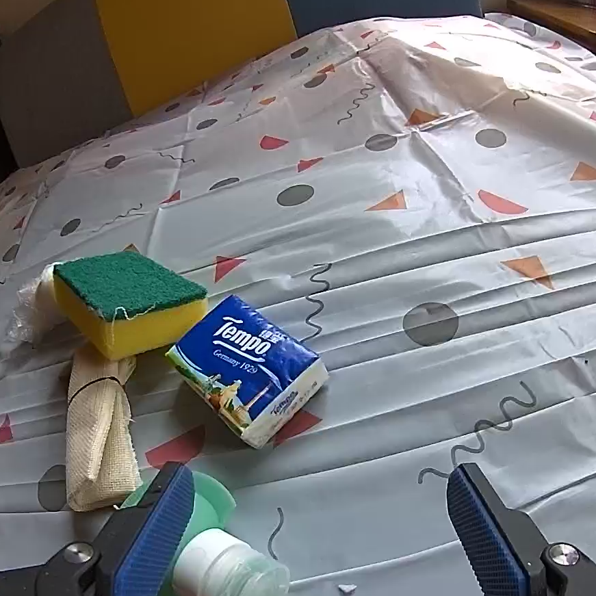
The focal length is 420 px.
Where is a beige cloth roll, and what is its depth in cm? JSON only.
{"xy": [96, 432], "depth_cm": 19.2}
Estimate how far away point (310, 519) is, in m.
0.179
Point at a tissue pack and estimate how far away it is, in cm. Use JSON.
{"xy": [250, 376], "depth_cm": 19.9}
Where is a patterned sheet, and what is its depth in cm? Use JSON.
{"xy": [561, 233], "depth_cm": 23.9}
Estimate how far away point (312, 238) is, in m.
0.286
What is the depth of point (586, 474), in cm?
15.7
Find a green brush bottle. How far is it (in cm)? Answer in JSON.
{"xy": [220, 568], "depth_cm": 13.9}
